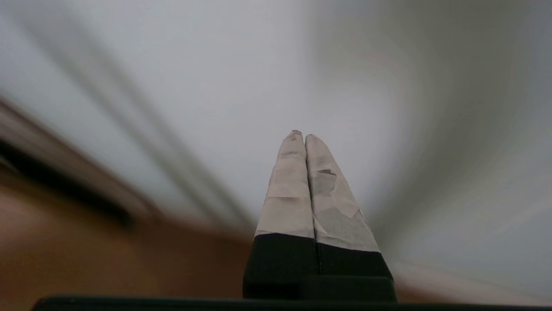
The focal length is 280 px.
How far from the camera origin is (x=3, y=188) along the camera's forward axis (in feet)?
2.297
